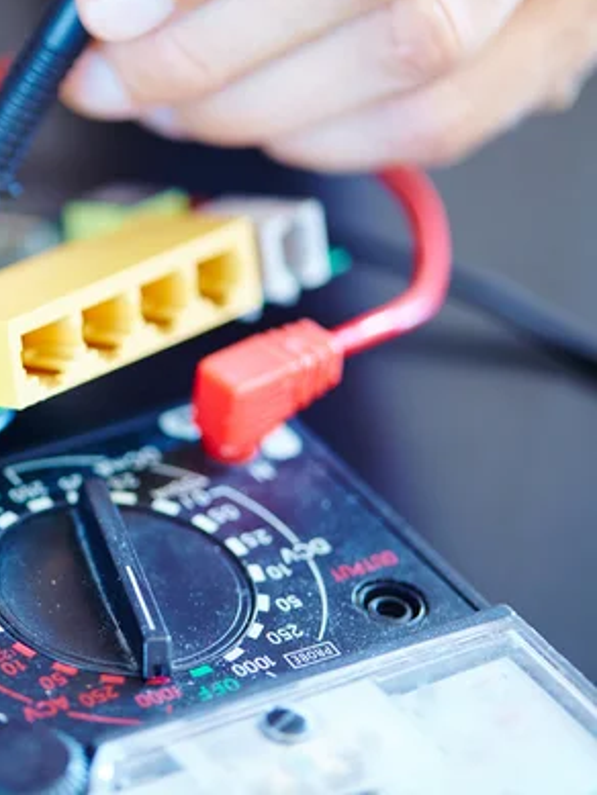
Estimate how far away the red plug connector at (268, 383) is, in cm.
46.8
